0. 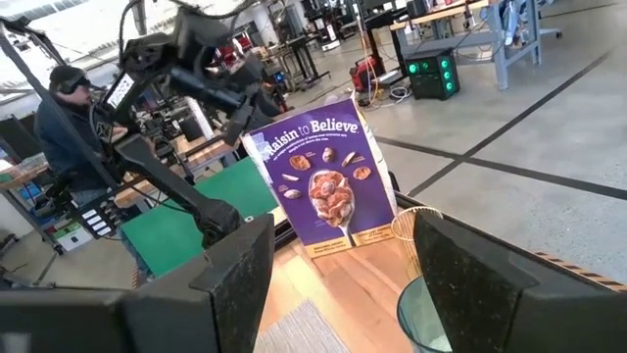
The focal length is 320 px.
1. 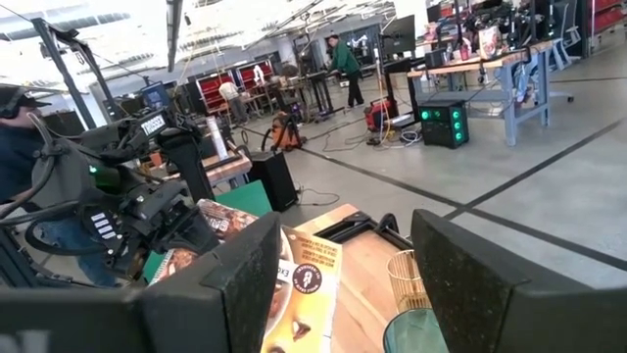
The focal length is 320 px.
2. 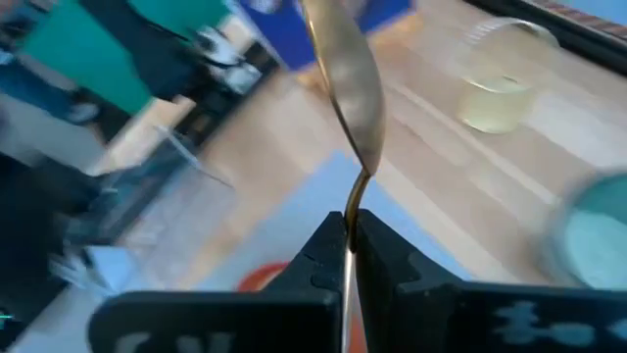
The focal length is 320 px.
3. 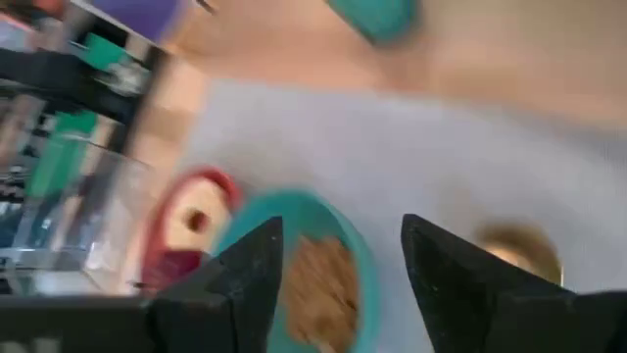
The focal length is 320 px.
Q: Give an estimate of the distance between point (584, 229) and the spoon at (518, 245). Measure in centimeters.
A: 3 cm
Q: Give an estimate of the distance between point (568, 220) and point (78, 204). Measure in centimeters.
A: 69 cm
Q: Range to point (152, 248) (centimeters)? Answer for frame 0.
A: 186 cm
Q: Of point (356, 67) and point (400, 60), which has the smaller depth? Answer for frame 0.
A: Point (400, 60)
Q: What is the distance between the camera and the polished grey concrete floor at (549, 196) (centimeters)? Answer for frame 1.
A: 225 cm
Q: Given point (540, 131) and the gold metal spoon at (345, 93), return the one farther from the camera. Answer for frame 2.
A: Point (540, 131)
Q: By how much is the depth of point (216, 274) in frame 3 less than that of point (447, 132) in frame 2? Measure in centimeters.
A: 34 cm
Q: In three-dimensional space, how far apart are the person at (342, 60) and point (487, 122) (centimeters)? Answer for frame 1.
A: 241 cm
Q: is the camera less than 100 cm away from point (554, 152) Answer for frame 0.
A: No
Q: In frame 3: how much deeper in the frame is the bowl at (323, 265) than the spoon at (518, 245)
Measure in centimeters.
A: 6 cm
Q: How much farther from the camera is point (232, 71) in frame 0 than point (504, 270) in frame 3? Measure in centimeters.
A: 45 cm
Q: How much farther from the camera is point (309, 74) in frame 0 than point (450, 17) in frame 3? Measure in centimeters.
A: 540 cm
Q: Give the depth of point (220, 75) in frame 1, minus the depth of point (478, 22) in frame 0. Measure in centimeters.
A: 207 cm
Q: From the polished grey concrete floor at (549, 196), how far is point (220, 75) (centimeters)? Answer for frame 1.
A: 478 cm
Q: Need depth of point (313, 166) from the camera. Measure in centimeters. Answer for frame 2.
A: 47 cm
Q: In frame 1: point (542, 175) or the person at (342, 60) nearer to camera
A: Point (542, 175)
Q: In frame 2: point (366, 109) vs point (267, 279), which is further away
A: Point (267, 279)
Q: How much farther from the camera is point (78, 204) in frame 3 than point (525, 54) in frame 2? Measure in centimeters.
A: 17 cm
